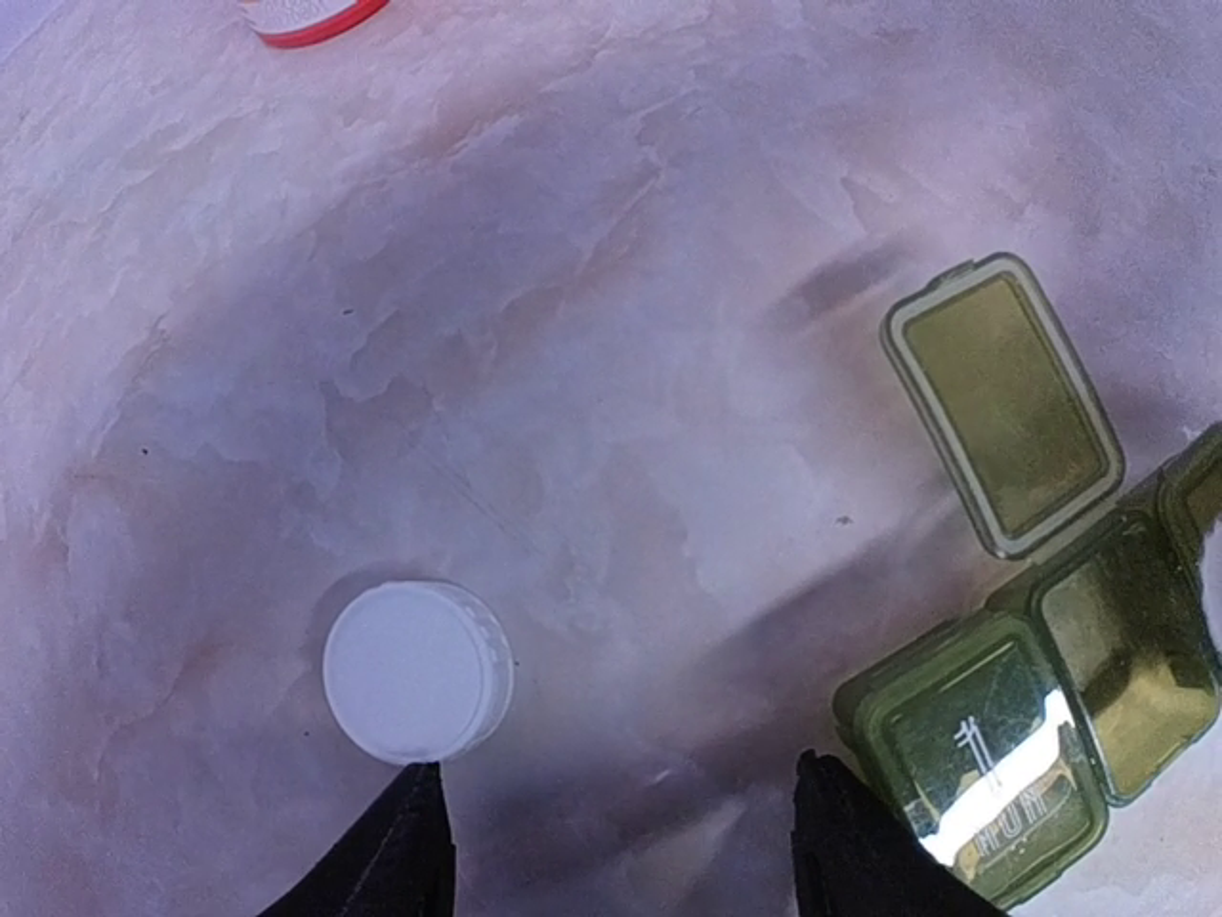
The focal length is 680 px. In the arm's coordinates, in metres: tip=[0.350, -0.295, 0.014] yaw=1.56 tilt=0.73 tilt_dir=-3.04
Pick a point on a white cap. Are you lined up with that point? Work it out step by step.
White cap: at (417, 669)
Where the gripper would land if lowered straight down: (625, 785)
Error right in the image ≈ -0.033 m
Error up in the image ≈ 0.020 m
Image right, in the arm's axes = (cos(yaw), sin(yaw)) = (cos(1.56), sin(1.56)) = (0.011, 1.000)
Image up, in the arm's axes = (-sin(yaw), cos(yaw)) = (-1.000, 0.011)
Move = error right × image right + error up × image up = -0.033 × (0.011, 1.000) + 0.020 × (-1.000, 0.011) = (-0.020, -0.033) m
Target = tip + move = (0.350, -0.295) + (-0.020, -0.033) = (0.330, -0.328) m
Distance to move = √((-0.020)² + (-0.033)²) = 0.039 m
Lined up (within 0.02 m)? 0.039 ≥ 0.02, so no
